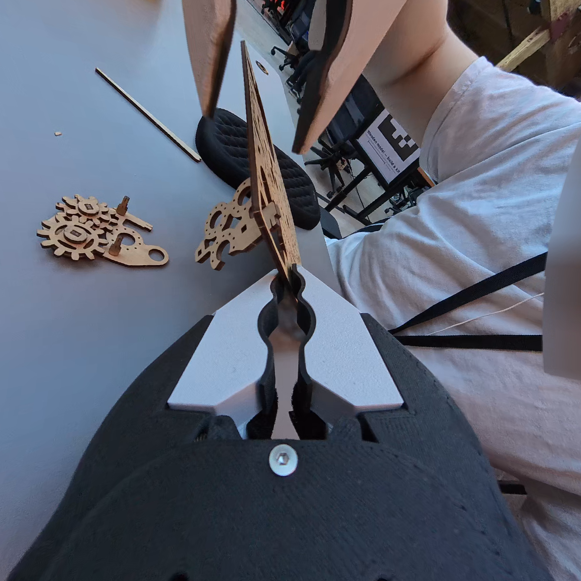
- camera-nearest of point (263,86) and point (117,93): point (117,93)
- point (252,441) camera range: 5.3 cm
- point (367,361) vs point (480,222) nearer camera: point (367,361)
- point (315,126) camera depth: 9.5 cm
